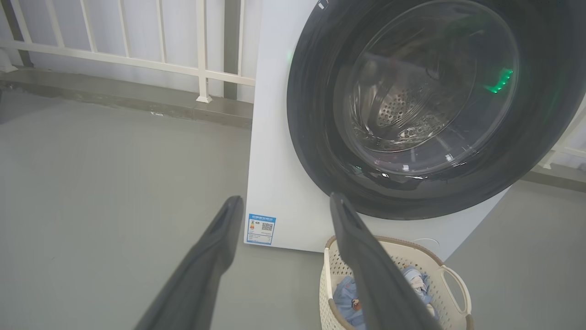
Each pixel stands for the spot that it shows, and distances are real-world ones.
point x=234, y=13 ↔ point x=62, y=92 distance: 91.8 centimeters
camera-to-point x=200, y=19 distance: 95.1 centimeters
straight-line distance point x=103, y=233 to the basket at x=439, y=261: 81.1 centimeters
pixel of the white railing: x=138, y=59
